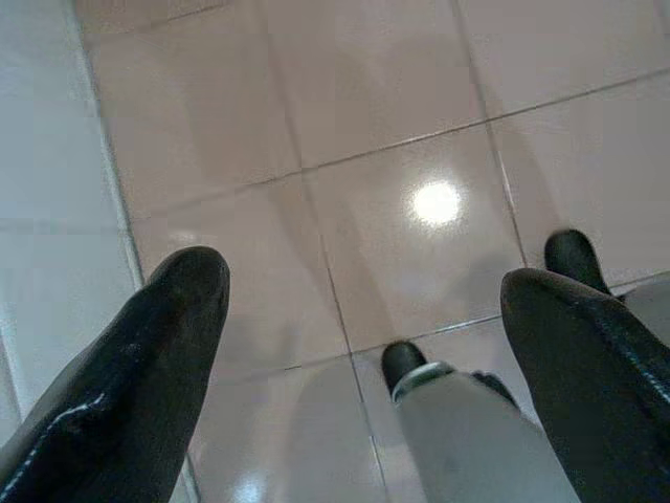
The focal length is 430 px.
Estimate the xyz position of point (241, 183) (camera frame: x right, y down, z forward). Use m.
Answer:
(-0.153, -0.105, 0.671)

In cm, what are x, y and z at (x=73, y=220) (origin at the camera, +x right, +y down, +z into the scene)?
(-35.2, -4.0, 56.3)

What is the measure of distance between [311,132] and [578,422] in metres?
0.636

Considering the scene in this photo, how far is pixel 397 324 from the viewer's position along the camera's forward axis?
2.117ft

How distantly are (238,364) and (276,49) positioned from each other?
49.8 cm

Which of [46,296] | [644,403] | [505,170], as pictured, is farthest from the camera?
[505,170]

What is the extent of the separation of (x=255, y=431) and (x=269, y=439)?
0.025 m

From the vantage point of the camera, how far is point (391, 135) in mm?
657

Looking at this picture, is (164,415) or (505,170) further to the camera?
(505,170)

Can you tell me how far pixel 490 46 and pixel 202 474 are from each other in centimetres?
79.9

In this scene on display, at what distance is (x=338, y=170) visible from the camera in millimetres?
663

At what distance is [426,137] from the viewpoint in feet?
2.145

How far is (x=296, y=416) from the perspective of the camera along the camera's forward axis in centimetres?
65.7

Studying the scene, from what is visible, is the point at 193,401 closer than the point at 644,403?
No

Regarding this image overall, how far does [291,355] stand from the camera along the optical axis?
26.03 inches

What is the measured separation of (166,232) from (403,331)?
15.85 inches

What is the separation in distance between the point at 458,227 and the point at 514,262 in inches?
3.85

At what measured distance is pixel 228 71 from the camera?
26.75 inches

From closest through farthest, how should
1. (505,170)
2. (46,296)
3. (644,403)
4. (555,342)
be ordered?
1. (644,403)
2. (555,342)
3. (46,296)
4. (505,170)

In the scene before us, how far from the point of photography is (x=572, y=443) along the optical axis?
7.6 cm

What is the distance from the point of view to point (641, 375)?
0.061 m

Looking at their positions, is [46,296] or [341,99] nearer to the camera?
[46,296]

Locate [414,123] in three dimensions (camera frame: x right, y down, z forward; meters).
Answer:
(0.116, -0.195, 0.655)
